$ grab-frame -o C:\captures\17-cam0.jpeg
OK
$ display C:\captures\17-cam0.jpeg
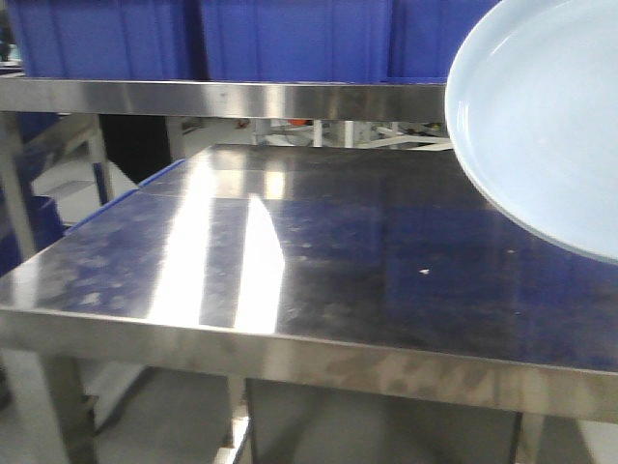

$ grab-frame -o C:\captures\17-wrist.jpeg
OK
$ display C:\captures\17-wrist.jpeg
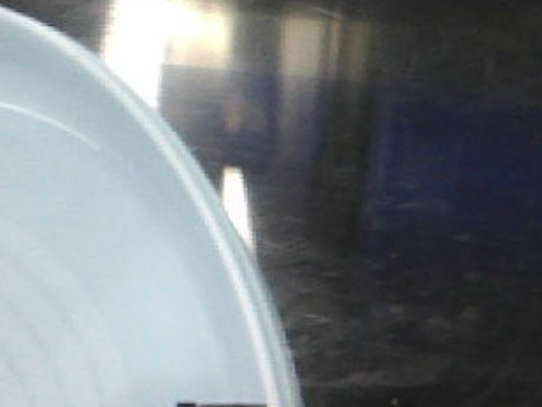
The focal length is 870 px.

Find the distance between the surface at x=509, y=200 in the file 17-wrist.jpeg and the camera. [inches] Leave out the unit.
17.0
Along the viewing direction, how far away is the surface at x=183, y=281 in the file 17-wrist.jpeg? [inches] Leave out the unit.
6.9
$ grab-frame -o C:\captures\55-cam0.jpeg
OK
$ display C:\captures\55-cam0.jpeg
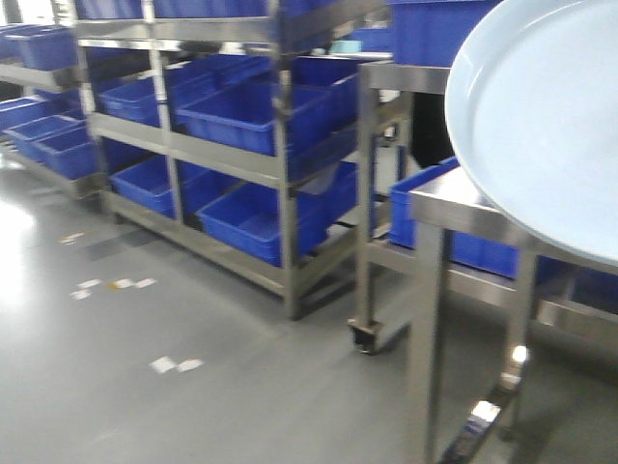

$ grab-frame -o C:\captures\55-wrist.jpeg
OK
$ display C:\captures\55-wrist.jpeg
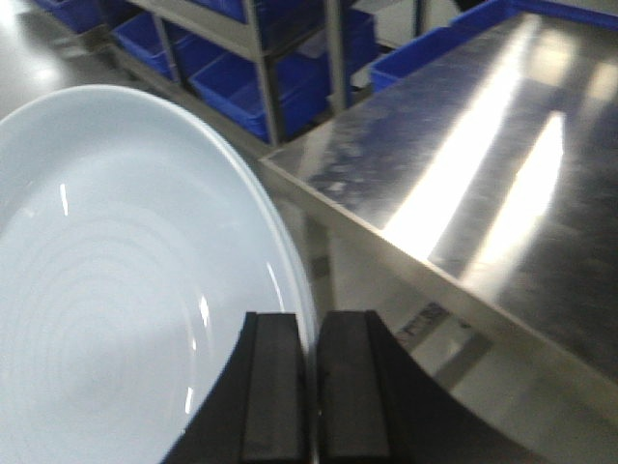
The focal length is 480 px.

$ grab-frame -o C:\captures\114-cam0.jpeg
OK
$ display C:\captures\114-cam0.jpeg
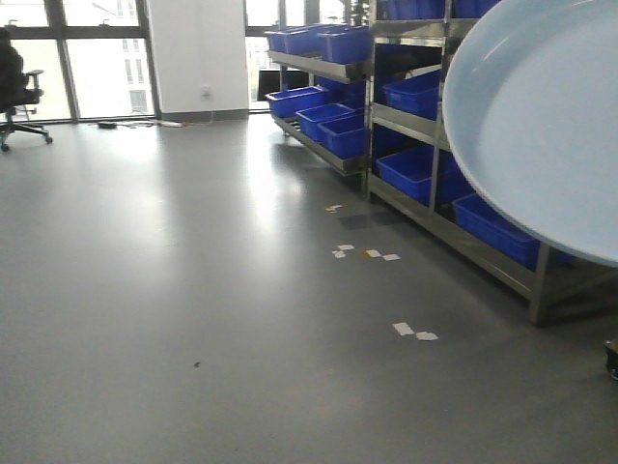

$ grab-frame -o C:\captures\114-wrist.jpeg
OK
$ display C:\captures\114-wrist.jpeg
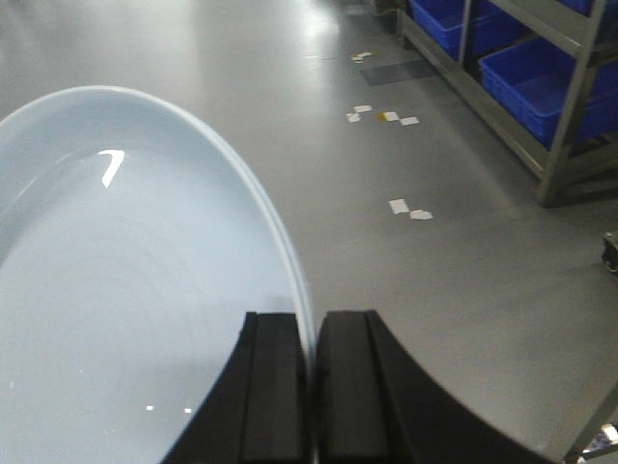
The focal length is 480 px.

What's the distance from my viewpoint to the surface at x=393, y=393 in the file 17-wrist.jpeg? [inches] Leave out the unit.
14.1
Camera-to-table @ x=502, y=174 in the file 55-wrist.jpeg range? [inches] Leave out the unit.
20.1
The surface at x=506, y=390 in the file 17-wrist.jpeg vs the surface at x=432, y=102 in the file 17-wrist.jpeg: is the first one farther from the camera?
no
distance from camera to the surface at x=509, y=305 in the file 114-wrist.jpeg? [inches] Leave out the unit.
51.1
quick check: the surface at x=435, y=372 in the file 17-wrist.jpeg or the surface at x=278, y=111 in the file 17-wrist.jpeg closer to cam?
surface at x=435, y=372 in the file 17-wrist.jpeg
